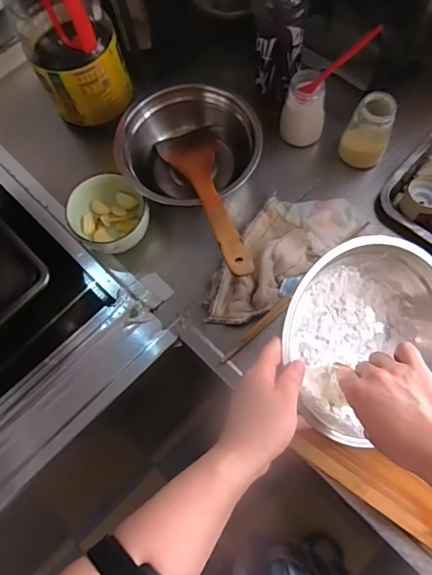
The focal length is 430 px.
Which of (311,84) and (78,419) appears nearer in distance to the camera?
(78,419)

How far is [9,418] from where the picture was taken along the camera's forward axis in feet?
1.786

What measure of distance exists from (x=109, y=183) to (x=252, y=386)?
0.393 m

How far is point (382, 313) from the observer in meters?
0.514

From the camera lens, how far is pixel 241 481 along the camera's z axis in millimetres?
323

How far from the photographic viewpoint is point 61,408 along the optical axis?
1.782 feet

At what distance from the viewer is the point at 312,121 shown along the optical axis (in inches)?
24.87

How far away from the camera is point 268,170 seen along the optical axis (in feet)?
2.394

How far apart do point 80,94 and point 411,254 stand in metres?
0.495

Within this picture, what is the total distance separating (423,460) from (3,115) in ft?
2.672

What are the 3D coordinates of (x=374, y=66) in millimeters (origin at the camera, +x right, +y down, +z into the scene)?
(222, -306, 620)

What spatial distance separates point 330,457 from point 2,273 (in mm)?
501

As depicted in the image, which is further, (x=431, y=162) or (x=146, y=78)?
(x=146, y=78)

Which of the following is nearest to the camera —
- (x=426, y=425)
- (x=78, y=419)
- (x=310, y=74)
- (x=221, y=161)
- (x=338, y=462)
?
(x=426, y=425)

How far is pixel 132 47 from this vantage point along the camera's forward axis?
0.682 metres

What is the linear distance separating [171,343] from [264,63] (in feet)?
1.342

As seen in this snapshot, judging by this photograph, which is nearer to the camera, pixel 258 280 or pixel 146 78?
pixel 258 280

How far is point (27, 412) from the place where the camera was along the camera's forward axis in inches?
21.40

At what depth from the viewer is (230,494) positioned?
0.321 m

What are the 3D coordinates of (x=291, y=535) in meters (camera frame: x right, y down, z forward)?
(0.221, 0.728, 1.212)

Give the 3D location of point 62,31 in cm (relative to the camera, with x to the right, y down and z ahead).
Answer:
(-19.7, -32.7, 59.1)

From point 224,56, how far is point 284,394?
29.80 inches

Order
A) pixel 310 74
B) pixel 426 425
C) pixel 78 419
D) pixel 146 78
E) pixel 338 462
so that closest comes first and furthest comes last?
pixel 426 425 → pixel 338 462 → pixel 78 419 → pixel 310 74 → pixel 146 78
